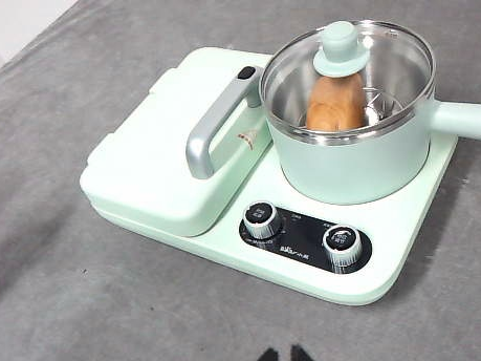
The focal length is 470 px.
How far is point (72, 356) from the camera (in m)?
0.487
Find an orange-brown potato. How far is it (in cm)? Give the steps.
Location: (337, 97)
Edges: (309, 102), (364, 102)
Span in pixels = 364 − 309 = 55 px
Real span ≈ 5.0 cm
Distance = focal length × real span / span in pixels = 470 × 5.0 / 55 = 42.7 cm
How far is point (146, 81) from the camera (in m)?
0.753
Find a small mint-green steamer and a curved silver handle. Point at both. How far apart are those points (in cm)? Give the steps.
Small mint-green steamer: at (351, 167), depth ≈ 41.4 cm
Curved silver handle: at (242, 88), depth ≈ 47.8 cm
Gap across the image ≈ 13.6 cm
Depth gap = 47.8 − 41.4 = 6.4 cm
Distance = √(gap across the image² + depth gap²) = √(13.6² + 6.4²) = 15.0 cm
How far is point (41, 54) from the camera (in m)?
0.873
